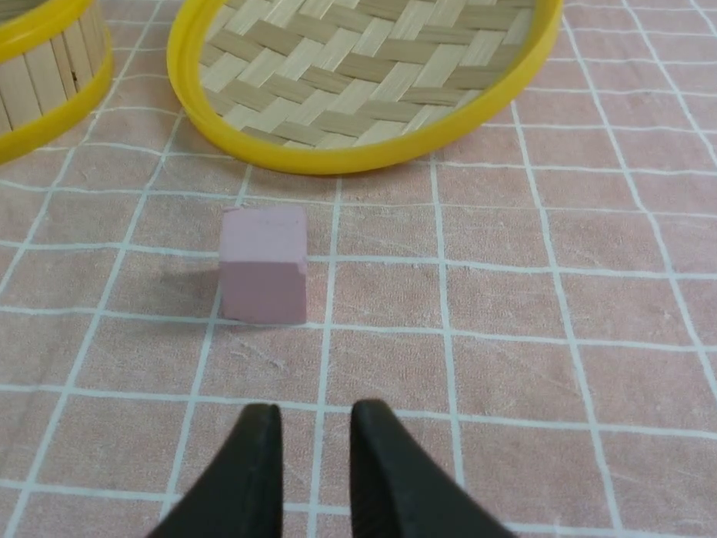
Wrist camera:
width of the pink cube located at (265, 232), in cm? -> 3
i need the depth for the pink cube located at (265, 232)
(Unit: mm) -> 278
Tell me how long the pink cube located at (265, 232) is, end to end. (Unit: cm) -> 5
